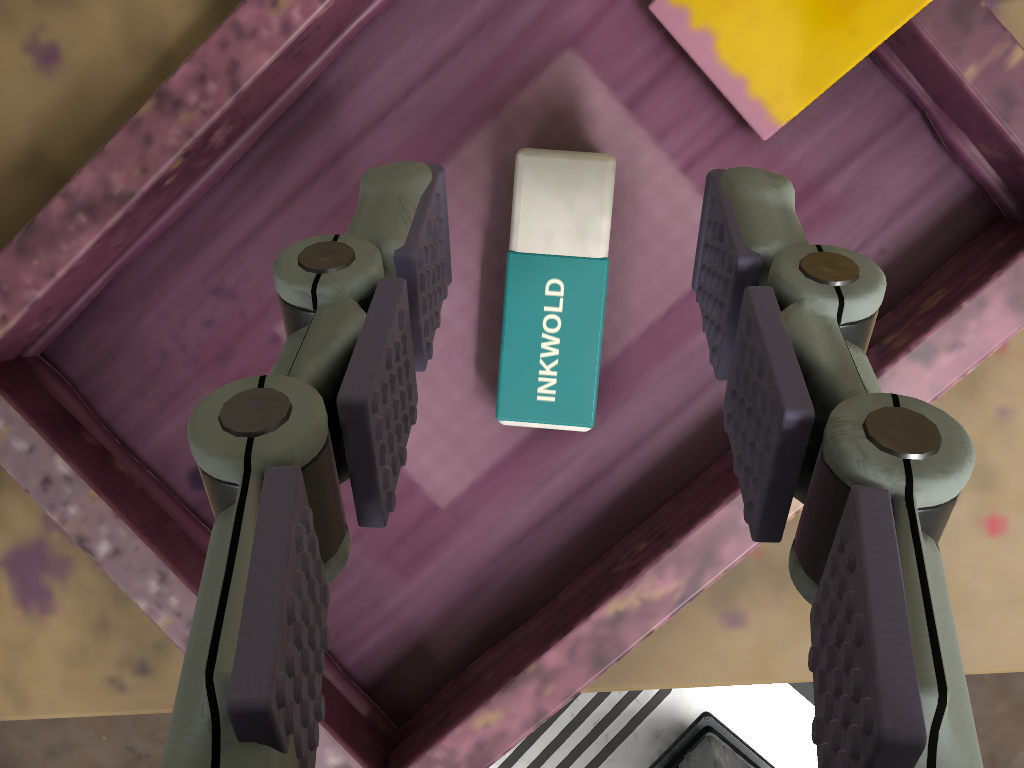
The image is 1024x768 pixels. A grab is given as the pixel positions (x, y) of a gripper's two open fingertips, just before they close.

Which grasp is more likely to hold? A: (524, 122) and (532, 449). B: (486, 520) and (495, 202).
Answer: A

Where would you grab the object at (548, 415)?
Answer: [[458, 285], [654, 294]]

